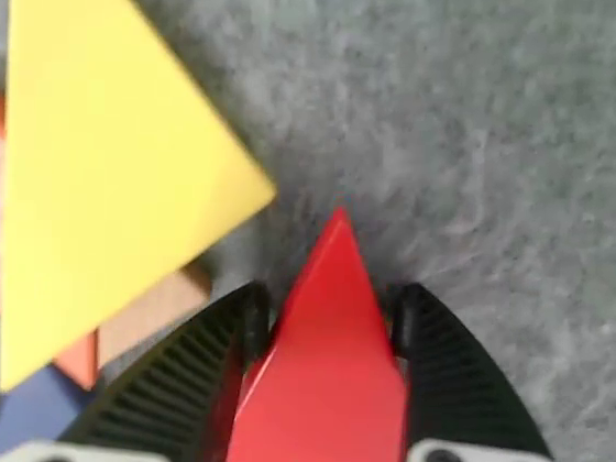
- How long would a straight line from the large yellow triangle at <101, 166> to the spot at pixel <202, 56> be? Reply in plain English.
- The direct distance between the large yellow triangle at <101, 166> and the spot at pixel <202, 56> works out to 1.1 inches.
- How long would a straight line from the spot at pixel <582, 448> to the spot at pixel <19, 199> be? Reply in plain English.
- The direct distance between the spot at pixel <582, 448> and the spot at pixel <19, 199> works out to 6.1 inches.
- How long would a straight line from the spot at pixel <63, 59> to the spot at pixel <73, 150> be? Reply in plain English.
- The direct distance between the spot at pixel <63, 59> and the spot at pixel <73, 150> works out to 0.6 inches.
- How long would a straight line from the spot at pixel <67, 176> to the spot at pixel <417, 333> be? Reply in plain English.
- The direct distance between the spot at pixel <67, 176> and the spot at pixel <417, 333> works out to 2.9 inches.
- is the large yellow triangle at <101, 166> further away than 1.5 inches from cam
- yep
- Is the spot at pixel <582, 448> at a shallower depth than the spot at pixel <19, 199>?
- nope
